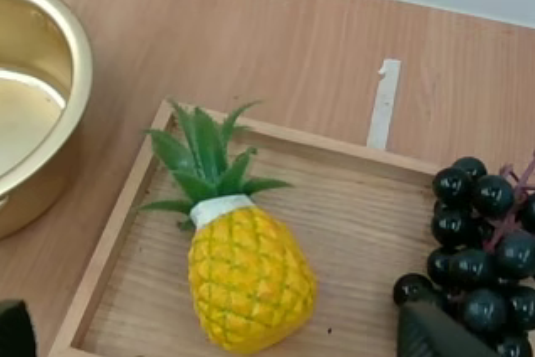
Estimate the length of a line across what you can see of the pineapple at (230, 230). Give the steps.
Actual span ≈ 12.8 cm
Endpoints: (173, 101), (279, 339)
Apparent span = √((279 - 173)² + (339 - 101)²) = 261 px
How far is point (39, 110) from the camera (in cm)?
40.3
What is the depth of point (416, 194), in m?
0.38
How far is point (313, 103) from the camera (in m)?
0.42
